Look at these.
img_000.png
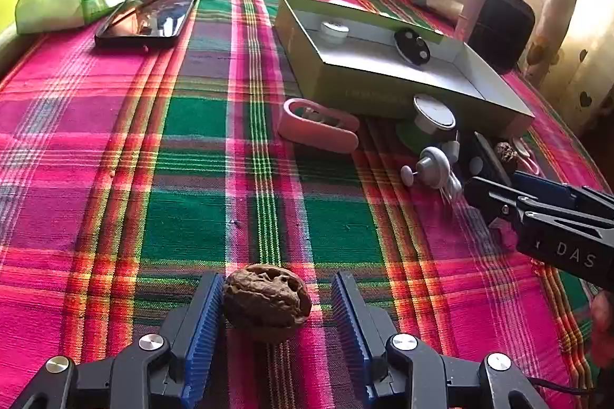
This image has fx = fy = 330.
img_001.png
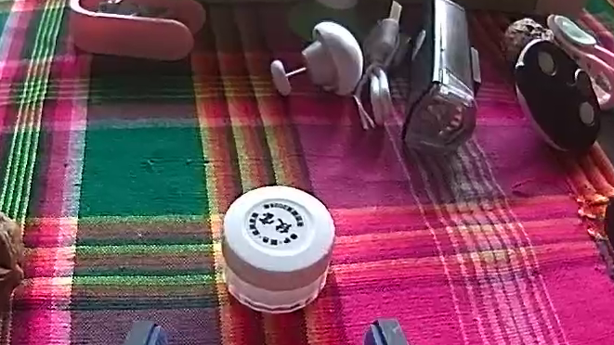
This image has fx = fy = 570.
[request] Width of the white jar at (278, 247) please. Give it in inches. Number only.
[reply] 1.0
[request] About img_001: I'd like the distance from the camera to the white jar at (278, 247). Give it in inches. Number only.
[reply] 5.2
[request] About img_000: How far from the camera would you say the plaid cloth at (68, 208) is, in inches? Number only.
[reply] 5.2
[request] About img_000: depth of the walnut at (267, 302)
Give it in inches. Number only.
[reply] 4.0
